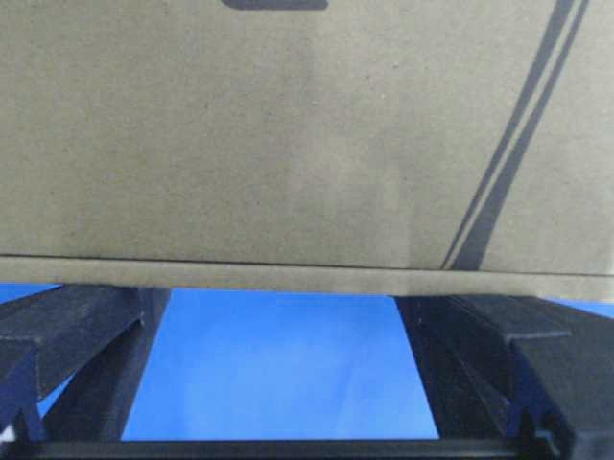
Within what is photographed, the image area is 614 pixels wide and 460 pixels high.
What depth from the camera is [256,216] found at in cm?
11.1

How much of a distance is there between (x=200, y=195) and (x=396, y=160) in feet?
0.12

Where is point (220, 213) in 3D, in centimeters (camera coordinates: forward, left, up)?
(11.1, 1.4, 0.2)

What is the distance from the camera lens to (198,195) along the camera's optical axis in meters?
0.11

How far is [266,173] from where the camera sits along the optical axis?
0.357 ft

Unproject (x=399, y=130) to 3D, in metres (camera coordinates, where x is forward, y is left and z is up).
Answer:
(0.106, -0.018, 0.017)

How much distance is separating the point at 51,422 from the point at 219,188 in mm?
54

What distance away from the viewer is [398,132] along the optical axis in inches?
4.18

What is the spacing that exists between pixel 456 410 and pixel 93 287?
0.07 meters

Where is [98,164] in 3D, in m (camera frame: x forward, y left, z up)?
(0.108, 0.035, 0.011)

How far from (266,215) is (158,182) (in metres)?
0.02

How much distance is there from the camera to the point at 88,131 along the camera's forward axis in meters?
0.11

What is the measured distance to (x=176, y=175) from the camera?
0.11 m

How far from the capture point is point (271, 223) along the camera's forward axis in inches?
4.40

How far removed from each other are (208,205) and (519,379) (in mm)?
59

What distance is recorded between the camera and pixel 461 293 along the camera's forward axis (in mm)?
115

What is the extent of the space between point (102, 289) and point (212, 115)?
3.8cm

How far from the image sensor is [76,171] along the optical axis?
0.355 ft
